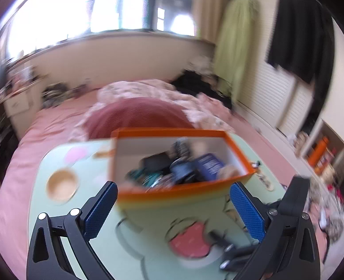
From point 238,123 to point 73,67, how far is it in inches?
63.07

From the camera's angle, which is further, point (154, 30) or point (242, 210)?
point (154, 30)

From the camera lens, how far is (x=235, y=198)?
0.091 metres

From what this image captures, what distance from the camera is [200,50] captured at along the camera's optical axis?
1.260 metres

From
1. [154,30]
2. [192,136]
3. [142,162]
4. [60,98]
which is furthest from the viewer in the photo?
[154,30]

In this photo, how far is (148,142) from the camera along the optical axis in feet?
0.913

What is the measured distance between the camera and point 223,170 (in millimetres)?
250

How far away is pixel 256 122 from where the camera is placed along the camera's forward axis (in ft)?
3.280

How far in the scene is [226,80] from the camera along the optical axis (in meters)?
1.091

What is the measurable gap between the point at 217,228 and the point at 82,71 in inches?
59.13

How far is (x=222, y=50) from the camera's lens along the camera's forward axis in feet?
3.235

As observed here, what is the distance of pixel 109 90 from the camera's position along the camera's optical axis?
26.51 inches

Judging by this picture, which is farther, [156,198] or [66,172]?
[66,172]

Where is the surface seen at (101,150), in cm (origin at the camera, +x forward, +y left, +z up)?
(28.9, 16.4, -2.3)

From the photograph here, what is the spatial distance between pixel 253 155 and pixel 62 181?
0.502 metres

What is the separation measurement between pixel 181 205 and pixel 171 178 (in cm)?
5.1

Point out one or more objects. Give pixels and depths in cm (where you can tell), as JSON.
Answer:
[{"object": "beige cup holder", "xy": [62, 186], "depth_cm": 19.2}, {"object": "orange box", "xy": [173, 194], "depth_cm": 18.3}, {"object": "blue packet", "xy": [209, 165], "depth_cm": 27.0}, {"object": "pink bed", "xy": [52, 119]}]

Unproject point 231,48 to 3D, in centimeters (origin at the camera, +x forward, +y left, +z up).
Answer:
(88.6, -50.4, 78.1)
